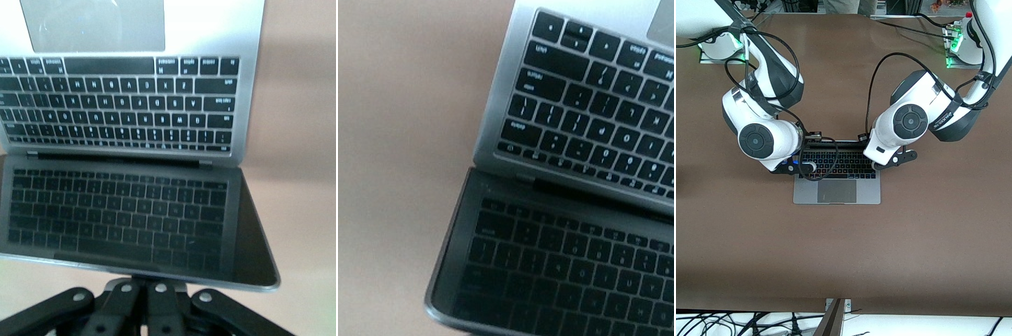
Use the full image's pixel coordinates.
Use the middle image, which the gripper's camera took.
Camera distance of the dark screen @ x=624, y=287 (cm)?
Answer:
27.4
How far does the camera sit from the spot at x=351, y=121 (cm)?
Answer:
30.5
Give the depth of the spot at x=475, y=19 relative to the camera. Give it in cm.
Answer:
26.7
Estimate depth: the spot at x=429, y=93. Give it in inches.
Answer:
11.5
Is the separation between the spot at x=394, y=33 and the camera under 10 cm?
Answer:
no
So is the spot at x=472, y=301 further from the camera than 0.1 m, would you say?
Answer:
yes
